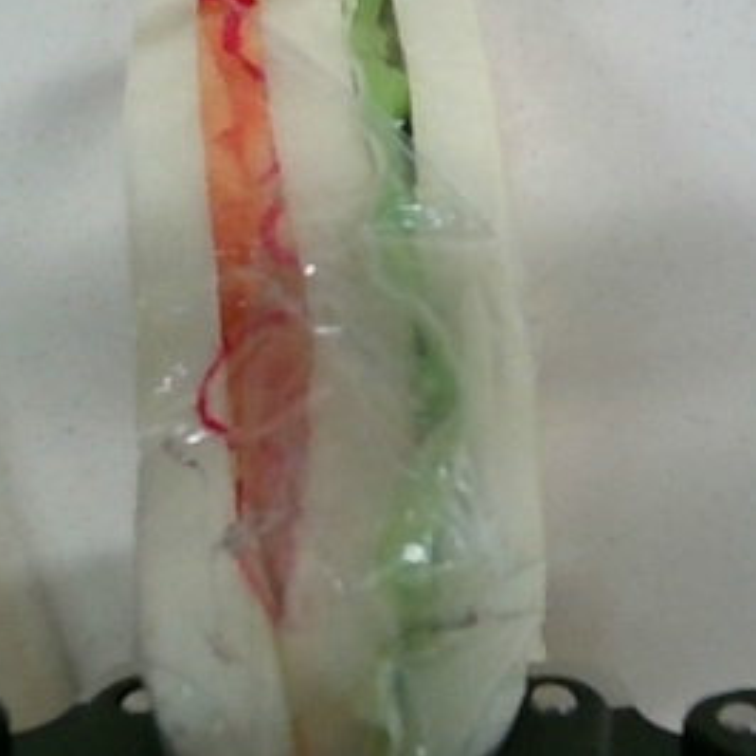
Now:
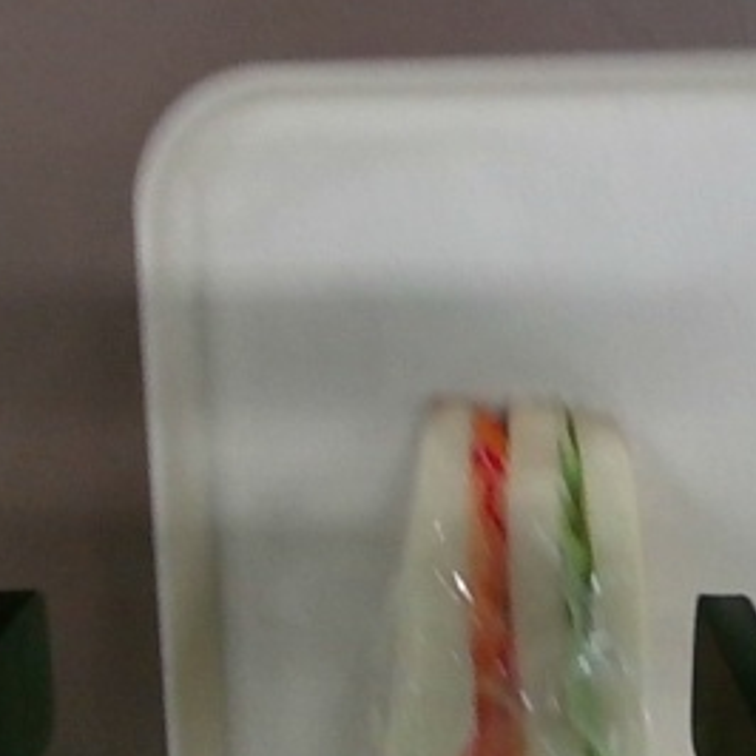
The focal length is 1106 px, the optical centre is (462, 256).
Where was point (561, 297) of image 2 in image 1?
out of view
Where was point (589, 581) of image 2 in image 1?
[407, 113]
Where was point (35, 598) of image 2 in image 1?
on the gripper
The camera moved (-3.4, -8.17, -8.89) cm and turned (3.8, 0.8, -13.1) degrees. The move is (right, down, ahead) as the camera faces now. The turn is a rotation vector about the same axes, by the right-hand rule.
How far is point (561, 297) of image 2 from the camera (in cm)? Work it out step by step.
In image 1: out of view, so can't triangulate
Depth ≈ 25.8 cm
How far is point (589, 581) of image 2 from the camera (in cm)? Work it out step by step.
In image 1: (407, 113)
Lens distortion: small
With the camera's turn undone = (407, 113) rotated by (-3.8, -0.8, 13.1) degrees = (417, 176)
Disparity in y = 176 - 581 = -405 px
Pixels from centre = 176 - 256 = -80 px
Depth = (focal length * move down - pixels from centre * move ahead) / disparity = (1106 * (-8.17) - (-80) * (-8.89)) / (-405) = (-9036.02 - 711.2) / (-405) = -9747.22 / (-405) = 24.1 cm
